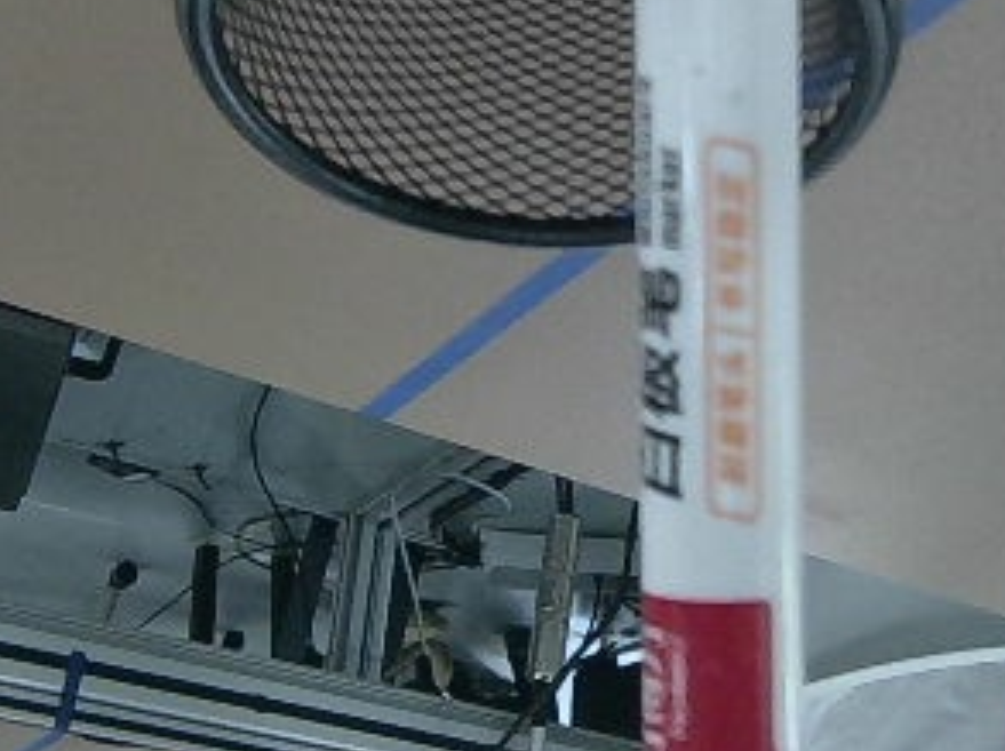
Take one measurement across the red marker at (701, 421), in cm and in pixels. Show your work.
Real span ≈ 1.3 cm
Edge pixels: (644, 423), (802, 420)
Span in the image = √((802 − 644)² + (423 − 420)²) = 158 px
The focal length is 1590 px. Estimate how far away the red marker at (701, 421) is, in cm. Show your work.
Distance = focal length × real span ÷ span in the image = 1590 × 1.3 ÷ 158 = 13.1 cm
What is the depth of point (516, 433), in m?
0.581
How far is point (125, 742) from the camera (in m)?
1.139
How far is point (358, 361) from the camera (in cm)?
53.9
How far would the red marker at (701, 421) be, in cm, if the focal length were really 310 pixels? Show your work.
Distance = focal length × real span ÷ span in the image = 310 × 1.3 ÷ 158 = 2.6 cm
